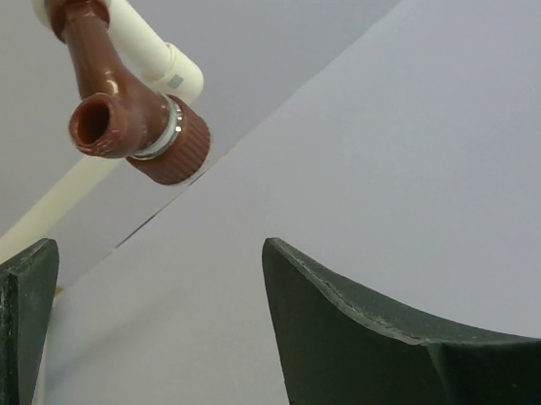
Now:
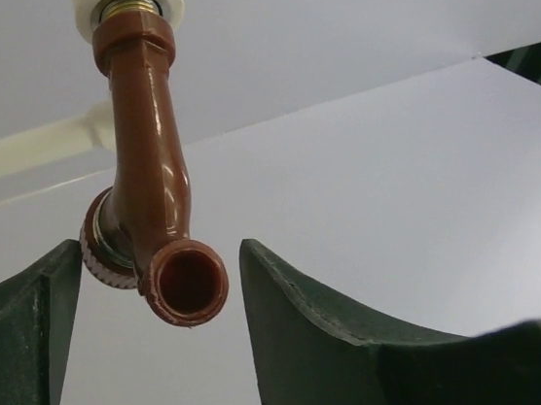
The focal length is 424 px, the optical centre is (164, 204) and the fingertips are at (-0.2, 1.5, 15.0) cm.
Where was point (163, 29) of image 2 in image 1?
out of view
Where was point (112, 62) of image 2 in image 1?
[65, 30]
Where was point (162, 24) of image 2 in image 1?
out of view
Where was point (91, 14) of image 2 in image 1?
[44, 4]
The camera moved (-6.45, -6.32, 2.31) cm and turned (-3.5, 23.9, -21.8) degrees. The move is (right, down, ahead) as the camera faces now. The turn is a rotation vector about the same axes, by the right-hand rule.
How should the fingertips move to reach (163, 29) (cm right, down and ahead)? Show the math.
In image 1: out of view, so can't triangulate
Depth by eye ≈ 13.8 cm
Right of the camera = (x - centre x) * depth / focal length = (163 - 164) * 13.8 / 424 = 0.0 cm
Down from the camera = (y - centre y) * depth / focal length = (29 - 204) * 13.8 / 424 = -5.7 cm
Offset = (right, down, depth) - fingertips = (0.0, -5.7, 13.8) - (-0.2, 1.5, 15.0) = (0.2, -7.2, -1.2) cm
Between the fingers? no
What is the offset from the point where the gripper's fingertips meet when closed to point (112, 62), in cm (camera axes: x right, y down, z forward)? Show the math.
In image 1: (65, 30)
Lens distortion: small
Corrected for the turn = (65, 30) rotated by (3.5, -23.9, 21.8) degrees = (-56, -102)
Parallax in x = -56 - 112 = -168 px
Pixels from centre = -56 - 164 = -220 px
Depth = (focal length * move right - pixels from centre * move ahead) / parallax = (424 * (-6.45) - (-220) * 2.31) / (-168) = (-2734.8 - (-508.2)) / (-168) = -2226.6 / (-168) = 13.3 cm
Right of the camera = (x - centre x) * depth / focal length = (112 - 164) * 13.3 / 424 = -1.6 cm
Down from the camera = (y - centre y) * depth / focal length = (62 - 204) * 13.3 / 424 = -4.5 cm
Offset = (right, down, depth) - fingertips = (-1.6, -4.5, 13.3) - (-0.2, 1.5, 15.0) = (-1.4, -6.0, -1.7) cm
Between the fingers? no
